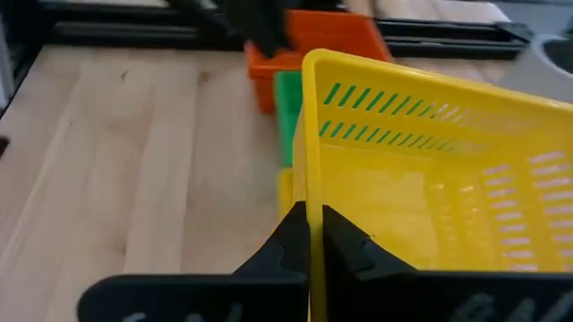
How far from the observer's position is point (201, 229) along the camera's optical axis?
269 millimetres

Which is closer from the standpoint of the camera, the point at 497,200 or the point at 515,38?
the point at 497,200

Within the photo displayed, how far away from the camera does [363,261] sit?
0.06m

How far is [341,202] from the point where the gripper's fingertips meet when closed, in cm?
6.9

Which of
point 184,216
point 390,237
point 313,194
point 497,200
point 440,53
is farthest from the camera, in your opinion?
point 440,53

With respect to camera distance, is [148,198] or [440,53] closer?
[148,198]

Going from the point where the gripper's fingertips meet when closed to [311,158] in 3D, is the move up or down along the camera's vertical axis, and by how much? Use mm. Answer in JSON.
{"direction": "up", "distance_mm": 20}

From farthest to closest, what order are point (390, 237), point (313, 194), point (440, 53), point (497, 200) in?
1. point (440, 53)
2. point (497, 200)
3. point (390, 237)
4. point (313, 194)

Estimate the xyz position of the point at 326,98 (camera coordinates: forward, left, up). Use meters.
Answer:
(0.153, -0.022, 0.034)

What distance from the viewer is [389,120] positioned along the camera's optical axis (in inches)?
6.72

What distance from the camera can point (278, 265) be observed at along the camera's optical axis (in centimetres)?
6.1

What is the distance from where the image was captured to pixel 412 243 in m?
0.18

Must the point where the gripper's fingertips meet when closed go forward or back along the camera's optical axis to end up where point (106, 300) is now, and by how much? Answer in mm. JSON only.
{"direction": "back", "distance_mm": 74}

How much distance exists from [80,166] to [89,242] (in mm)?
86

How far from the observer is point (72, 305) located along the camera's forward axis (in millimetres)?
224

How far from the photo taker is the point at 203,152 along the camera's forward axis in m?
0.32

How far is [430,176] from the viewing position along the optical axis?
19.8 centimetres

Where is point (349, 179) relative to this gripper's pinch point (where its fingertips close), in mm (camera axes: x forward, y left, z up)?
(72, -30, 8)

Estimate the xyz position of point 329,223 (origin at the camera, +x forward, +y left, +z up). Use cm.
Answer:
(8.5, -1.3, -1.8)

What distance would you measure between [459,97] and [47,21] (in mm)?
477

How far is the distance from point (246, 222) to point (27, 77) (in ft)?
1.08

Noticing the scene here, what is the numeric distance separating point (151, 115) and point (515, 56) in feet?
1.88

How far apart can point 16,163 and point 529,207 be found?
0.44 metres

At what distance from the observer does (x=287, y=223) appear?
84 mm

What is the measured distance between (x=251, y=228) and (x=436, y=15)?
1.762 feet

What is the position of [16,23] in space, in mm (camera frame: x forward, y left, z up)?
(331, 307, 160)
